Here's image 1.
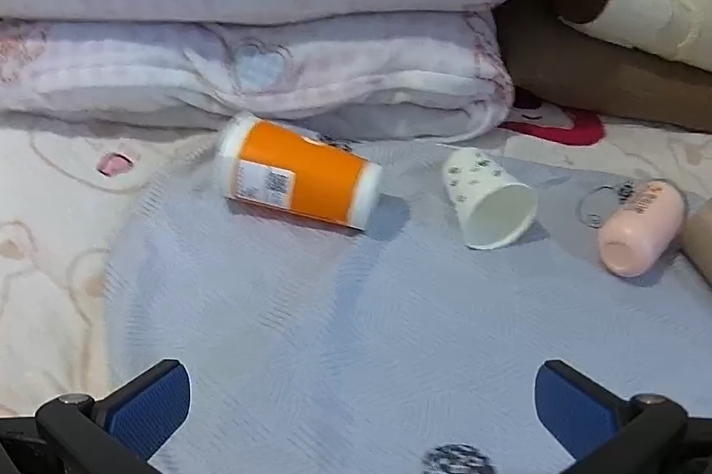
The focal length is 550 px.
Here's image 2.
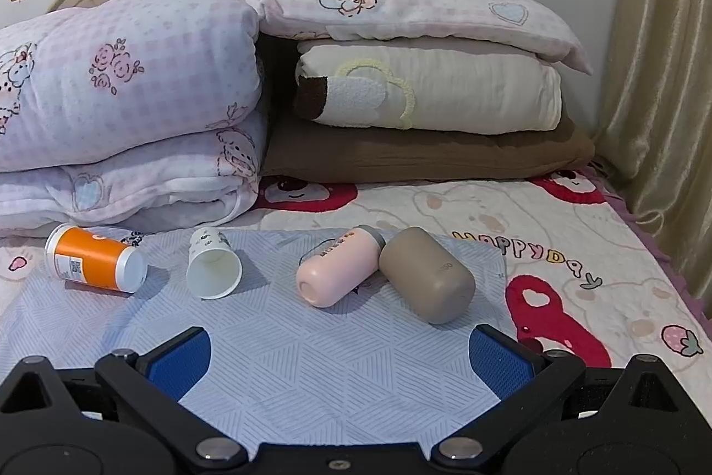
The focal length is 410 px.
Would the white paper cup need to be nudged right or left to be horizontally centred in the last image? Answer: Right.
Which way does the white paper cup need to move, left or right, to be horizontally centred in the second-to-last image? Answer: Left.
